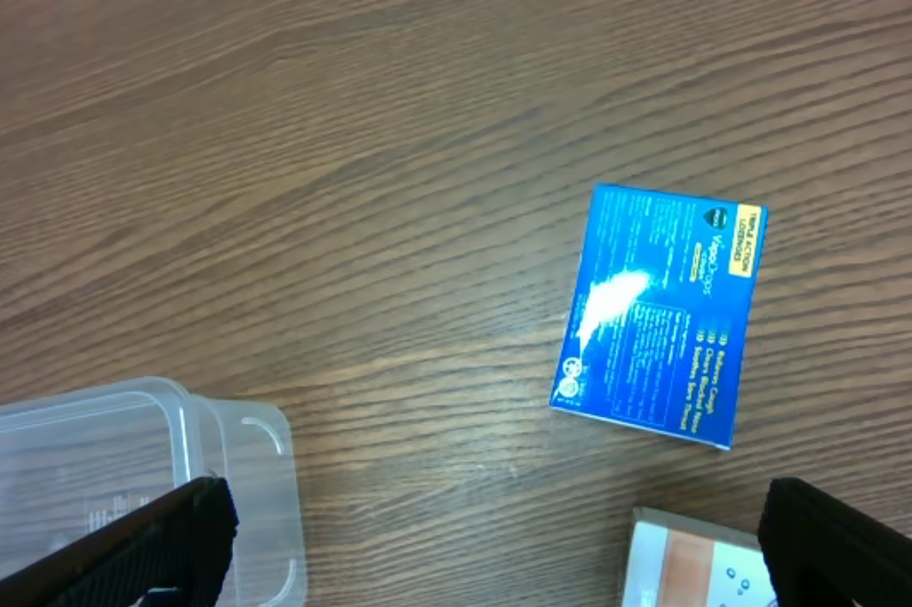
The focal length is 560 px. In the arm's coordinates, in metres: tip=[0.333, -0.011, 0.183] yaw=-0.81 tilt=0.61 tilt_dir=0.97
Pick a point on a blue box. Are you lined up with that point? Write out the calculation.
Blue box: at (663, 320)
Going straight down, the gripper lands at: (545, 435)
Gap right in the picture ~ 0.057 m
Gap up in the picture ~ 0.055 m
Picture right, in the arm's axes = (cos(yaw), sin(yaw)) = (cos(-0.81), sin(-0.81)) = (0.689, -0.724)
Picture up, in the arm's axes = (-sin(yaw), cos(yaw)) = (0.724, 0.689)
Move = gap right * picture right + gap up * picture up = 0.057 * (0.689, -0.724) + 0.055 * (0.724, 0.689) = (0.079, -0.003) m
Target = tip + move = (0.333, -0.011) + (0.079, -0.003) = (0.412, -0.014) m
Length of the move = sqrt(0.079**2 + (-0.003)**2) = 0.079 m
Lined up (within 0.02 m)? 0.079 >= 0.02, so no
